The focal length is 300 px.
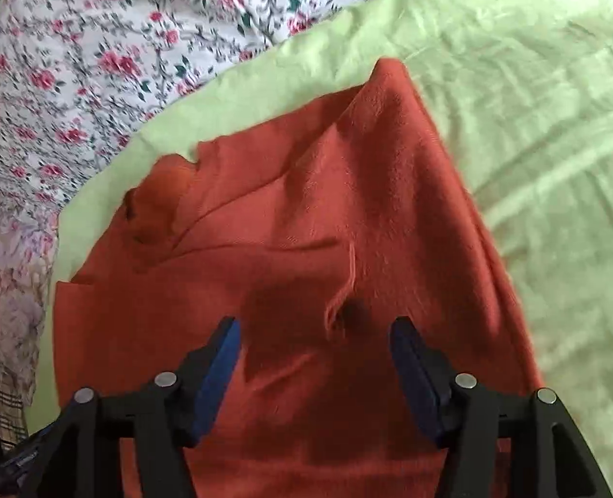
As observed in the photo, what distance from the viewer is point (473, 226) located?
11.1cm

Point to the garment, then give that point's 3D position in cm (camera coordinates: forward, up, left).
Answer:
(318, 227), at (15.5, 1.1, -0.6)

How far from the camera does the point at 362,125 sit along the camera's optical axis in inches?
5.84

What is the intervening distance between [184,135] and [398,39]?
0.22m

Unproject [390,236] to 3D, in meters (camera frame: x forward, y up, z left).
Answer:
(0.133, 0.006, -0.039)

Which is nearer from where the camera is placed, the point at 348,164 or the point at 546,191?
the point at 546,191

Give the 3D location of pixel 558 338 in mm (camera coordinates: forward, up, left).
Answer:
(83, -37, -101)

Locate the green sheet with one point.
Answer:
[583,145]

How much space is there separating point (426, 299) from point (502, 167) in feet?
0.25

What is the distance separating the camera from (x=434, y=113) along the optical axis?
141 mm

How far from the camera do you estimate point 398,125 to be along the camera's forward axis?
133mm

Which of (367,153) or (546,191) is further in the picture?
(367,153)

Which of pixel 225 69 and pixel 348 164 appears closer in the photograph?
pixel 348 164

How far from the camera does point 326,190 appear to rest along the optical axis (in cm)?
15.8

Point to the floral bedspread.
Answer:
(125, 24)

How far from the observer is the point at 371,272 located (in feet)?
0.44

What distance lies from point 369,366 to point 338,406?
24mm

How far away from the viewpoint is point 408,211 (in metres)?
0.13

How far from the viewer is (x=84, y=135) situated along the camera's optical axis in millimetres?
315

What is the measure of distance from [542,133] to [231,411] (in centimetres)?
21.9
